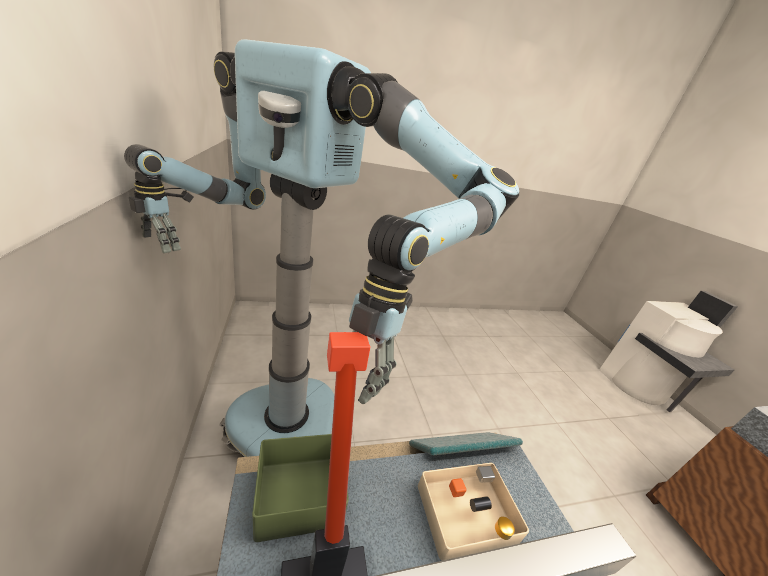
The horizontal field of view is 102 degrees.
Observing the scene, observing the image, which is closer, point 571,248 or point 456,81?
point 456,81

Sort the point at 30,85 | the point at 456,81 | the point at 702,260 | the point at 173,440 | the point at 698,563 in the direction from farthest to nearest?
the point at 702,260
the point at 456,81
the point at 698,563
the point at 173,440
the point at 30,85

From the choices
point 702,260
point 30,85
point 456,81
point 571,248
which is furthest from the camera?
point 571,248

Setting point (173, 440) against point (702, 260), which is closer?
point (173, 440)

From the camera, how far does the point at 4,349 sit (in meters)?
0.503

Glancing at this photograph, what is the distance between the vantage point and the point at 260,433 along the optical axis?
132.7 centimetres

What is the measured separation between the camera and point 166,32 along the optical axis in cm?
104.2

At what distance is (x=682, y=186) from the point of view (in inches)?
97.89

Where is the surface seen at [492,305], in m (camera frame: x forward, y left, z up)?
(3.224, -1.127, -0.182)

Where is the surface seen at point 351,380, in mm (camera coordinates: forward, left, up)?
(404, 42, -120)

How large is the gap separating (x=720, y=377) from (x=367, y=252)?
2729 millimetres

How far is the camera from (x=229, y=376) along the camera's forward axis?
1877 millimetres

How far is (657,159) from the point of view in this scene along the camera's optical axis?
8.756 feet

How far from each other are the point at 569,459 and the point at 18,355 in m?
2.308

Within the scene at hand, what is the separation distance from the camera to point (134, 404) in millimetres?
943

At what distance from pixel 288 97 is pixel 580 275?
3448 millimetres

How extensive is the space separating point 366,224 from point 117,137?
5.804ft

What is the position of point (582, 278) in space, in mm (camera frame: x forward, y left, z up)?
(3302, -2111, 101)

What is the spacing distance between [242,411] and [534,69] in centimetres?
279.2

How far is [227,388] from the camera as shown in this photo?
1800mm

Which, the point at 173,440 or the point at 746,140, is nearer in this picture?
the point at 173,440

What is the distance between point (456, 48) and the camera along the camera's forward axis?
2.004m

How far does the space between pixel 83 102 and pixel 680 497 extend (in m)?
2.654
